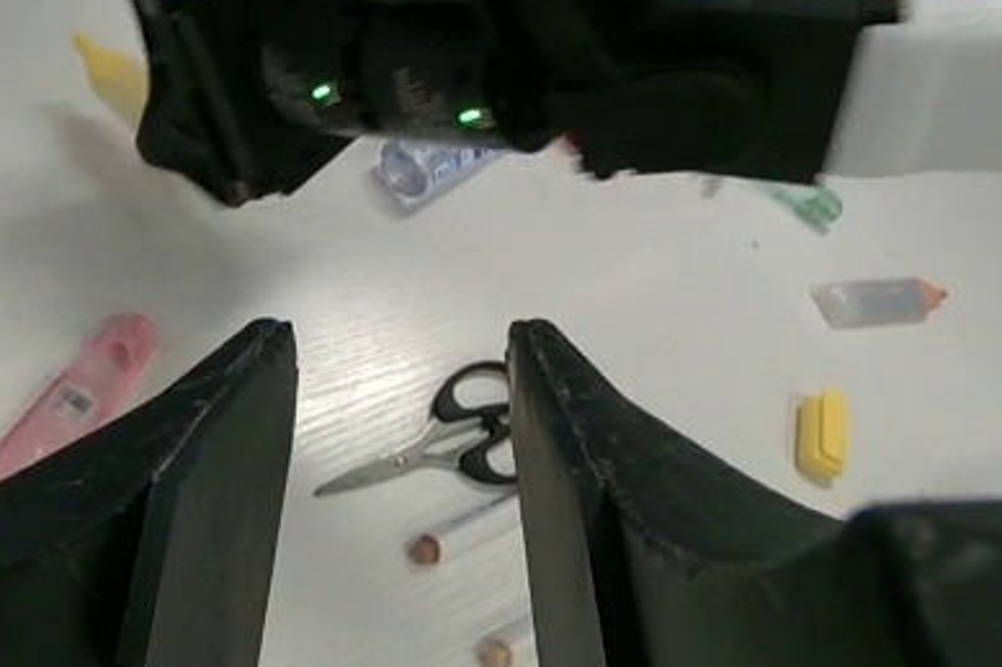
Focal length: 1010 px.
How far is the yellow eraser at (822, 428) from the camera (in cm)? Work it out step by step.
Actual size ≈ 4.6 cm
Edges: (822, 392), (822, 480)
Size in pixels = 480 - 392 = 88 px
Distance = focal length · actual size / size in pixels = 1010 · 4.6 / 88 = 52.8 cm
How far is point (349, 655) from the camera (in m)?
0.38
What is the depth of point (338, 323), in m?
0.46
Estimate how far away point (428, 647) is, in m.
0.39
